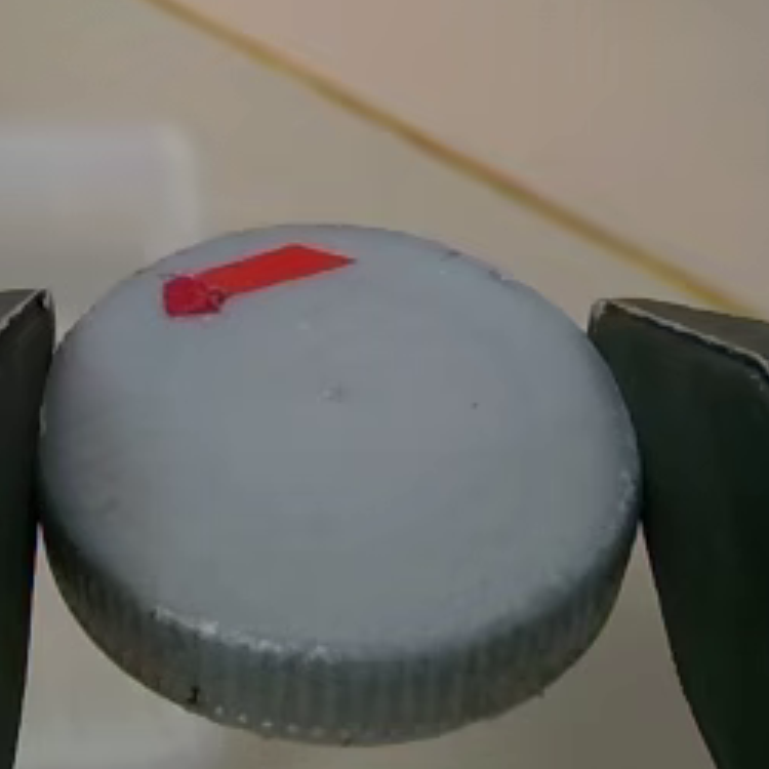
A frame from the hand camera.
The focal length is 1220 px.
(1) Can you estimate how wide the grey ribbed lid at x=342, y=478 actually is?
Solution: 0.042 m
(2) What's the depth of the grey ribbed lid at x=342, y=478 in this frame?
Solution: 0.087 m
